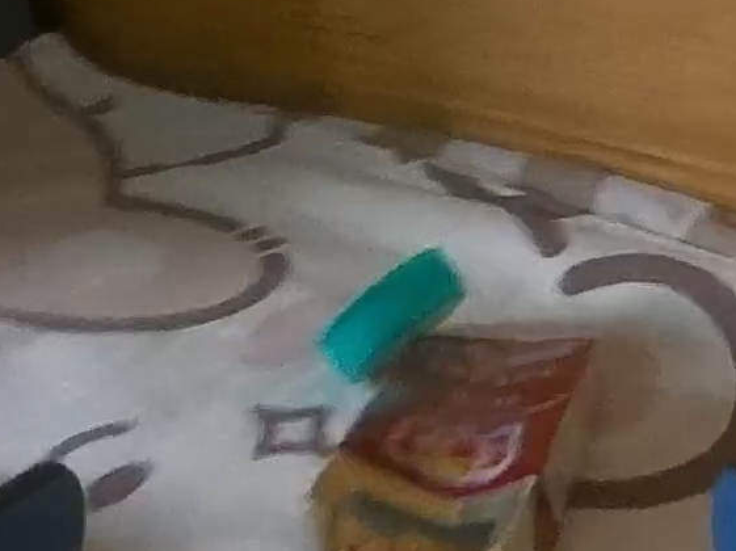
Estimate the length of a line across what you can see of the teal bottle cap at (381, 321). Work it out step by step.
Physical size ≈ 4.6 cm
Endpoints: (330, 363), (452, 266)
Size in pixels = sqrt((452 - 330)^2 + (363 - 266)^2) = 156 px
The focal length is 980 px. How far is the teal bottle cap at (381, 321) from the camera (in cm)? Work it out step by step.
Depth = focal length * physical size / size in pixels = 980 * 4.6 / 156 = 28.9 cm
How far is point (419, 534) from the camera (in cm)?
22.0
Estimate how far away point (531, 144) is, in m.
0.39
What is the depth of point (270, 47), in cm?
47.5
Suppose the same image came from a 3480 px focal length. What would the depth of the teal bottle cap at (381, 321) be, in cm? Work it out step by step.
Depth = focal length * physical size / size in pixels = 3480 * 4.6 / 156 = 102.6 cm
